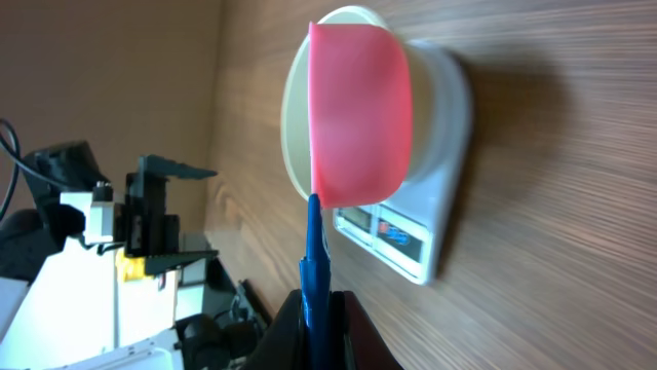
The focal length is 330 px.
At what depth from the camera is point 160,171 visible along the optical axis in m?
0.389

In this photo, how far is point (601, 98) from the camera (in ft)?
0.688

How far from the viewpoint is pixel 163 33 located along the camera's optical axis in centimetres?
86.5

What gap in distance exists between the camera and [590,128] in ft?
0.703

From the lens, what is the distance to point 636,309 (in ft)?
0.645

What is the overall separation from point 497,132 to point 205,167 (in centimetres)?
91.2

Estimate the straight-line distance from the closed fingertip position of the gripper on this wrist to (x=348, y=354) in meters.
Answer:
0.031

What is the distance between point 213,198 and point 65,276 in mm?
2015

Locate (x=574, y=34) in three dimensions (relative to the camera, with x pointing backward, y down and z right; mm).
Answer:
(-222, -101, 168)

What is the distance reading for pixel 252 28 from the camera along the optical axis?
2.348 ft

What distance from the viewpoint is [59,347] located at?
2.368 metres

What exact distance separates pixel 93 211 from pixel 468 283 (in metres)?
0.356

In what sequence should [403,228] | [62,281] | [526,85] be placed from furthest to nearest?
1. [62,281]
2. [403,228]
3. [526,85]

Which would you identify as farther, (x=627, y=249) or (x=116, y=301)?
(x=116, y=301)

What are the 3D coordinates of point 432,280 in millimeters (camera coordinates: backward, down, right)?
(-321, 92, 104)

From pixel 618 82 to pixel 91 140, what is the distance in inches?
40.43

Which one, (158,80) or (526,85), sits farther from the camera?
(158,80)

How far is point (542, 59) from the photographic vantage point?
9.37 inches

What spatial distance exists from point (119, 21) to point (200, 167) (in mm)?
424

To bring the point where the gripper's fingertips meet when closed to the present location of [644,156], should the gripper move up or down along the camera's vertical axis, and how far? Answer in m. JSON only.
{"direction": "up", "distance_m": 0.051}

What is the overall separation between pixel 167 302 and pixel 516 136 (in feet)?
9.698

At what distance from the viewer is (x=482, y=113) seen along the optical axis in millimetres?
276

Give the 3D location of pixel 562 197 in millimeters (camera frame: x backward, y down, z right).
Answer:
(-228, 9, 164)

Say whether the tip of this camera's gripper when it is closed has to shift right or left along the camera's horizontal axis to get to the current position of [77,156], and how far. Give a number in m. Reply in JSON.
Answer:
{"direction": "left", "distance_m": 0.292}

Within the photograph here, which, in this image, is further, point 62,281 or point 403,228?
point 62,281

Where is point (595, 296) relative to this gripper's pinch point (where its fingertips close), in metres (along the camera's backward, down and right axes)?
(-0.118, 0.038, 0.175)

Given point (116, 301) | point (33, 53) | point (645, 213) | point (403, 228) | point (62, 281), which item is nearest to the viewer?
point (645, 213)
